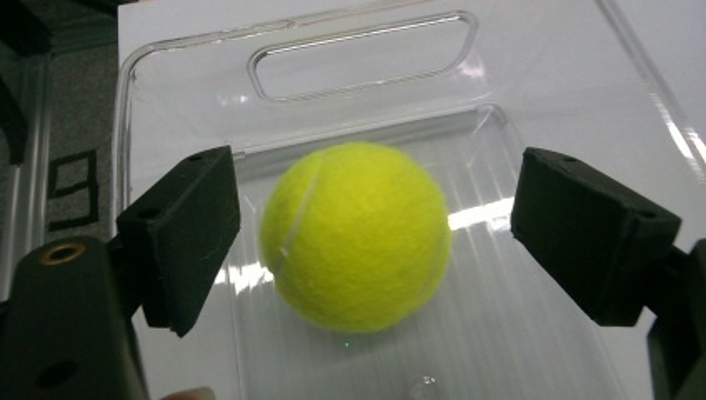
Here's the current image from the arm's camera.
In reality, the yellow-green tennis ball at (357,232) is 60 mm wide.
